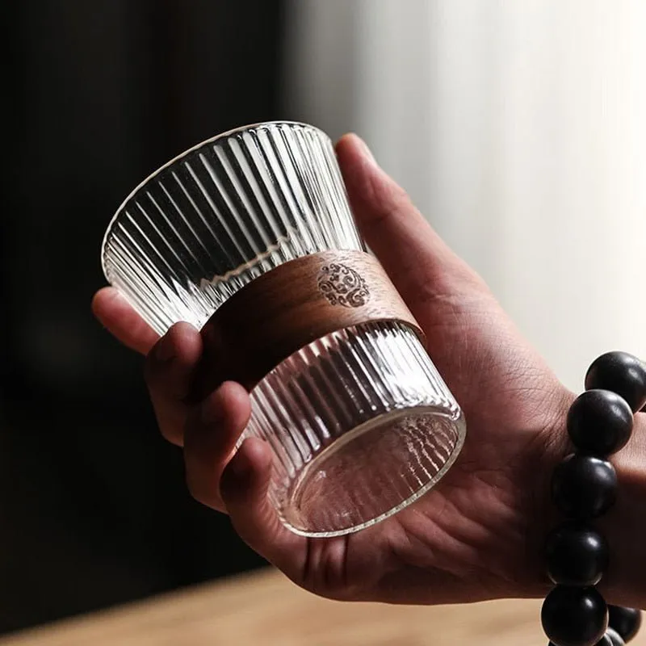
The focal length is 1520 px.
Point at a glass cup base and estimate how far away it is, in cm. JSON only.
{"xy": [372, 472], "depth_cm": 46.8}
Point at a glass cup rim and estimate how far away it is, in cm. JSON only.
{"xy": [182, 157], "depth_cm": 44.6}
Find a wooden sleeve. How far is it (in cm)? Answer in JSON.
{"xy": [294, 313], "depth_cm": 42.8}
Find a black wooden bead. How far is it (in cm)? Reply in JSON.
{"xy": [584, 486], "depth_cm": 48.0}
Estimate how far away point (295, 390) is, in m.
0.45
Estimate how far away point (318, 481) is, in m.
0.46
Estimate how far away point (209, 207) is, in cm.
45.3
